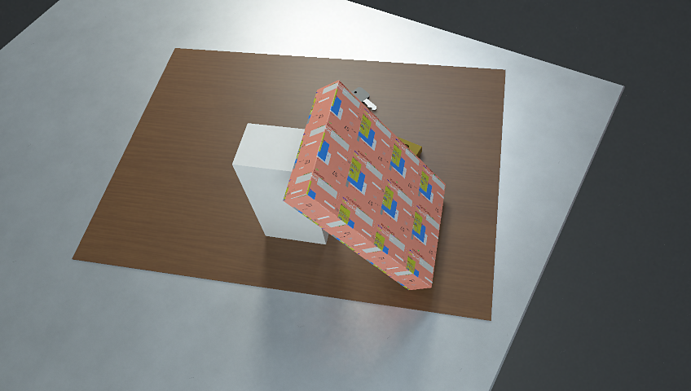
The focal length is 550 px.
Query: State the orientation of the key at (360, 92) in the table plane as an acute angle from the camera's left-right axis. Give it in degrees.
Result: 51
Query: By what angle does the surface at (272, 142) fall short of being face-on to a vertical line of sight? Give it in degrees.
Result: 0
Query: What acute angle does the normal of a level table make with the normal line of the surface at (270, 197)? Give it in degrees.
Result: 90
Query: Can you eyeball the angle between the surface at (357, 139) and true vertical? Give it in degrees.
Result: 35
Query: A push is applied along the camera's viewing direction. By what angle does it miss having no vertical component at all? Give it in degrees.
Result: 57
